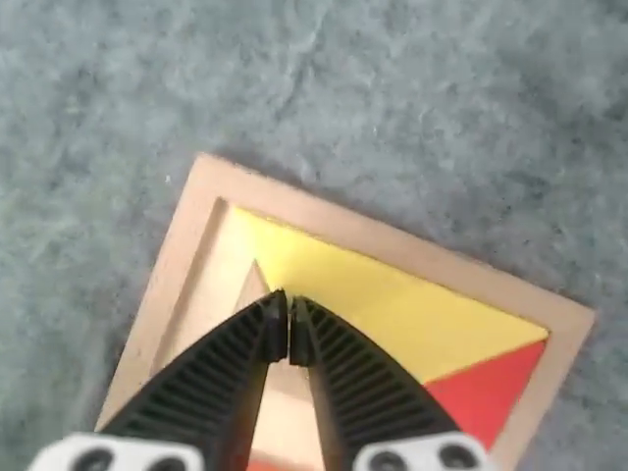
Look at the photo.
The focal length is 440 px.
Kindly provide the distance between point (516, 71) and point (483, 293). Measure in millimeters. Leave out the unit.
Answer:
61
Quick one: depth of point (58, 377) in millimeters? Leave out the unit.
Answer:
139
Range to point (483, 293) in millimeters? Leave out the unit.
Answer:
124
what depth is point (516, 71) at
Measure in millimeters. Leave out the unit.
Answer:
121
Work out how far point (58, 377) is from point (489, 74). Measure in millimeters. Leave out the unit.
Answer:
156
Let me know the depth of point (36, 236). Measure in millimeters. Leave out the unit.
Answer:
133
